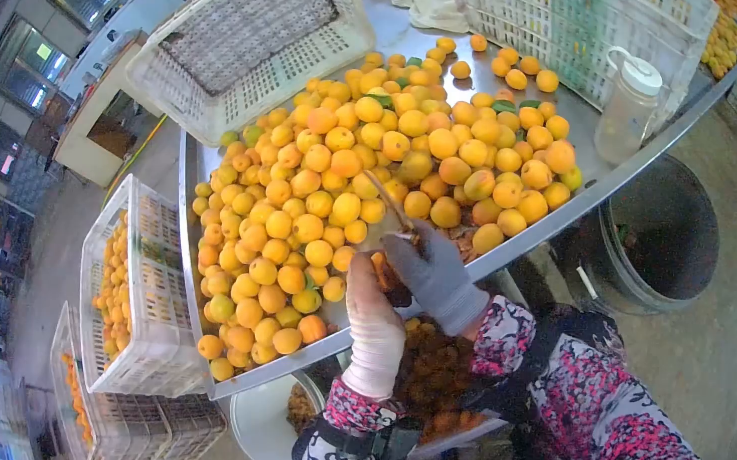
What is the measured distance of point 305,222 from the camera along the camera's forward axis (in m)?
0.46

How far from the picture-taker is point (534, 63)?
49.0 cm

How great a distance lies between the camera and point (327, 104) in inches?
20.59

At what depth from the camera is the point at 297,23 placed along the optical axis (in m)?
0.73

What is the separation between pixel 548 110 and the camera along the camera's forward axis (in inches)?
17.28

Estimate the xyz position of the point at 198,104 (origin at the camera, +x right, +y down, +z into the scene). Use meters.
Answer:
(-0.474, -0.357, 0.716)

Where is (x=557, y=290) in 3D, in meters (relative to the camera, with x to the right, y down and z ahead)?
(0.488, 0.151, 0.671)

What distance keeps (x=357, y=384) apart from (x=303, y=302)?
0.21 m

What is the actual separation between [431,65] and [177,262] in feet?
2.43

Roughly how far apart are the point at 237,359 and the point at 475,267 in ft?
1.33

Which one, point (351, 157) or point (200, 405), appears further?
point (200, 405)

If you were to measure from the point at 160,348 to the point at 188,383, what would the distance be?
23.5 cm

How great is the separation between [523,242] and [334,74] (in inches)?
24.14

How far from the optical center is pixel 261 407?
668 mm

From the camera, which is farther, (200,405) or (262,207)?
(200,405)

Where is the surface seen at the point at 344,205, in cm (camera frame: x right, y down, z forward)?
(-3.6, -3.7, 46.2)

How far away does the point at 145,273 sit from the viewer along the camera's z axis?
1.758 ft

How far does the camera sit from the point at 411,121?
17.36 inches

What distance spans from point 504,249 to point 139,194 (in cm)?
83.2

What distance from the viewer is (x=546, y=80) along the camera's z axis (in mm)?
450
